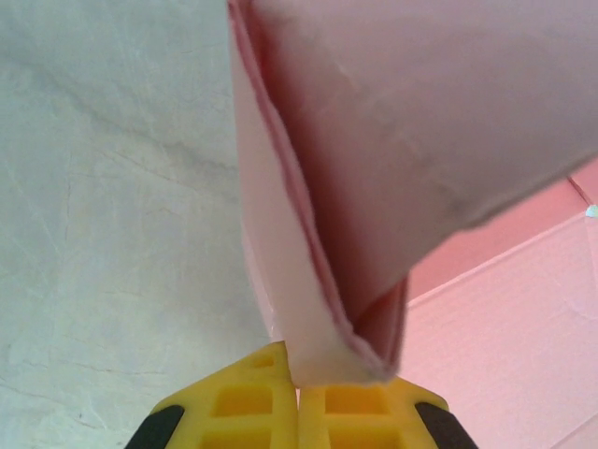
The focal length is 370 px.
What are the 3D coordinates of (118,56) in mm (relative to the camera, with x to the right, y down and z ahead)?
(-75, -73, 156)

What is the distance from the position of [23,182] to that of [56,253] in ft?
0.095

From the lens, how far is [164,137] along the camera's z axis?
17.3 cm

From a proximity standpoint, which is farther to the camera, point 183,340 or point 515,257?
point 183,340

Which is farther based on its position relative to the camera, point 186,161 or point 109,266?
point 186,161

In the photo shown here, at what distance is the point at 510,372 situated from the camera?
159 mm

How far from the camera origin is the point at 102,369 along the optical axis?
0.159 meters

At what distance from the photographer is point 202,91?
0.607 feet

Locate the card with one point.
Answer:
(374, 140)

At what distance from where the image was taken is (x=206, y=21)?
184 millimetres

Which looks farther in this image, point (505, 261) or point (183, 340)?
point (183, 340)

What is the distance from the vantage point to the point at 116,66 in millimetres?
156

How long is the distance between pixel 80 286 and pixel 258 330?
10.4 cm

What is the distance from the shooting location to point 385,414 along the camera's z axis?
0.060 meters

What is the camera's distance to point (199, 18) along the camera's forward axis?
7.14 inches

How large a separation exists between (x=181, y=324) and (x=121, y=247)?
50 mm

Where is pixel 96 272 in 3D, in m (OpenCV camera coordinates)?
(-0.084, 0.020, 0.155)

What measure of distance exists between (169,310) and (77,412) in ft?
0.181
